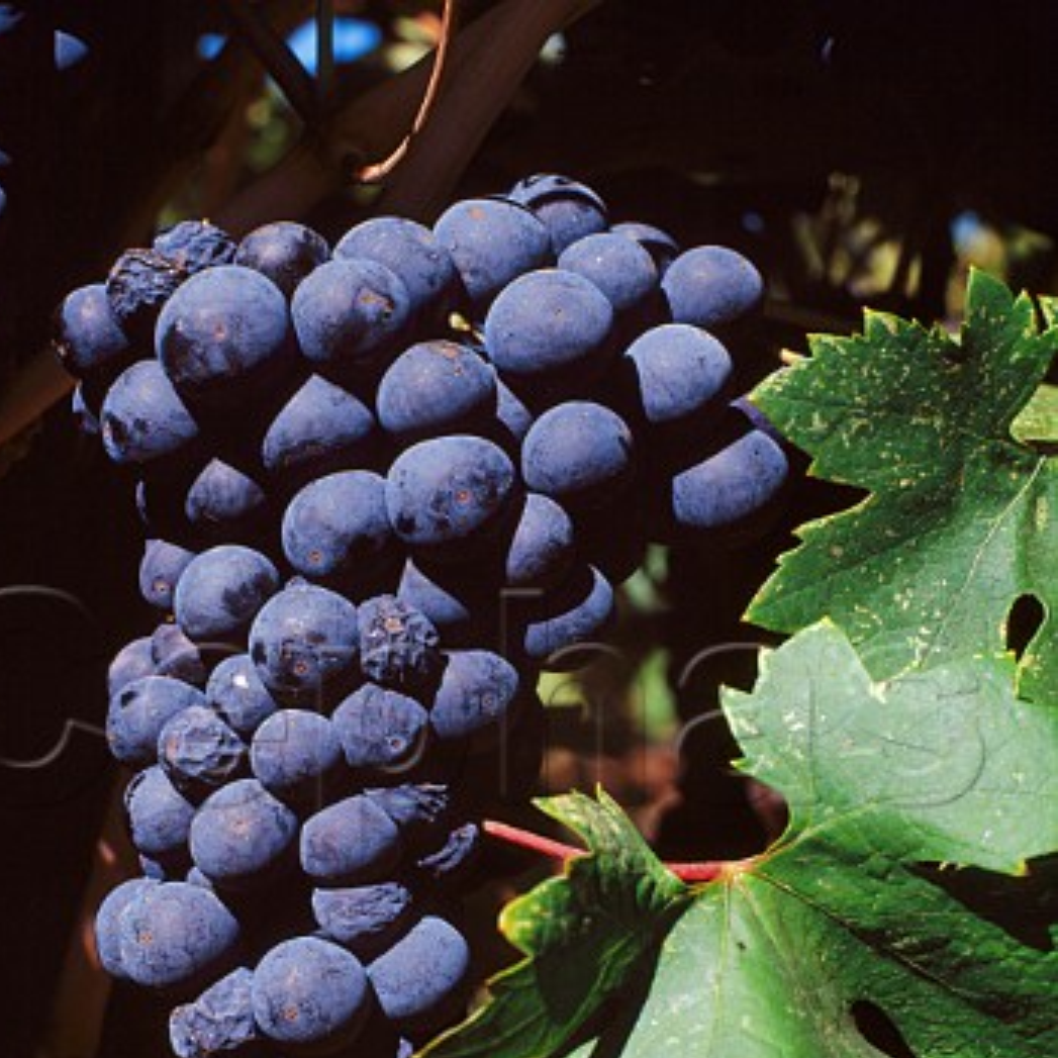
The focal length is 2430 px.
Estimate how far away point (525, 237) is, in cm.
34.8
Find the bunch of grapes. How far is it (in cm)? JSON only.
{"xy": [374, 595], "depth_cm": 34.6}
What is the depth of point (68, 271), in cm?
40.8
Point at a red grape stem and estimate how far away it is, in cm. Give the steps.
Location: (577, 853)
Endpoints: (486, 832), (747, 865)
Apparent size = sqrt((747 - 486)^2 + (865 - 832)^2) = 263 px
Actual size: about 3.9 cm
Depth = focal length * actual size / apparent size = 2430 * 3.9 / 263 = 36.0 cm
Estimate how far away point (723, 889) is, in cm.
35.6
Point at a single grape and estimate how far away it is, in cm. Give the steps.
Location: (225, 334)
Endpoints: (207, 398), (244, 268)
Apparent size = sqrt((244 - 207)^2 + (398 - 268)^2) = 135 px
Actual size: about 1.9 cm
Depth = focal length * actual size / apparent size = 2430 * 1.9 / 135 = 34.2 cm
